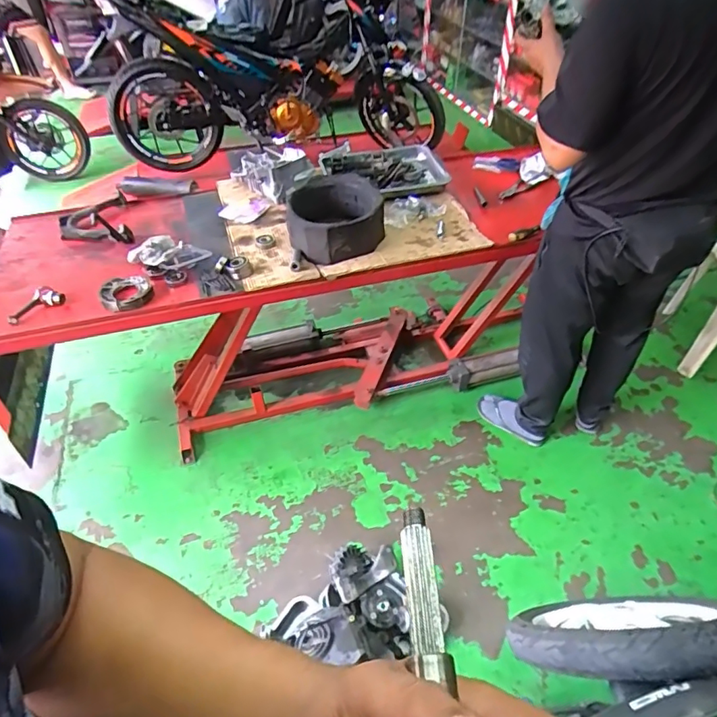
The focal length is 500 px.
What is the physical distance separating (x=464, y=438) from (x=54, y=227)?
4.697 feet

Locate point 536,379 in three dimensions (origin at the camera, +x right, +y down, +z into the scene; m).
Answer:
(0.539, 0.064, 1.522)

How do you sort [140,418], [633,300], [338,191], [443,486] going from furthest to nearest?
[140,418] > [443,486] > [338,191] > [633,300]

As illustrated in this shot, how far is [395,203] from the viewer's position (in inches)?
61.94

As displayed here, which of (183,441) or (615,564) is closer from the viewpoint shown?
(615,564)

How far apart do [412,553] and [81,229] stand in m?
1.469

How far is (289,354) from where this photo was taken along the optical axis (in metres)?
2.083

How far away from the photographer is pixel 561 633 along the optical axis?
98.9cm

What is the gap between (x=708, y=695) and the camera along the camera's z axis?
2.637 feet

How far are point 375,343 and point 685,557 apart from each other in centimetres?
123.8

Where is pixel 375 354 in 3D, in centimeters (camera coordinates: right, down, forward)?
(6.5, -1.5, 197.5)

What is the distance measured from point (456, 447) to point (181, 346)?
48.05 inches

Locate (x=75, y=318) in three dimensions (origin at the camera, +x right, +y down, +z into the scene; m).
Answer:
(-0.668, -0.095, 1.188)

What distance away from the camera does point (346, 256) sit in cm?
134.2

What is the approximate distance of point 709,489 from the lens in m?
1.600

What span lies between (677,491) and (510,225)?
1.004m

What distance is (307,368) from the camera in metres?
1.944

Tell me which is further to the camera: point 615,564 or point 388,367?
point 388,367

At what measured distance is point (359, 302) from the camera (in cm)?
237.2

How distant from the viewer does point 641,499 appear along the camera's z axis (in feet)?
5.188

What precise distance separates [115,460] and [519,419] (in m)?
1.383

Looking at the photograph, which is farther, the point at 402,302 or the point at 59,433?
the point at 402,302

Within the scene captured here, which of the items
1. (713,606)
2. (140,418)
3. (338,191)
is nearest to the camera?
(713,606)
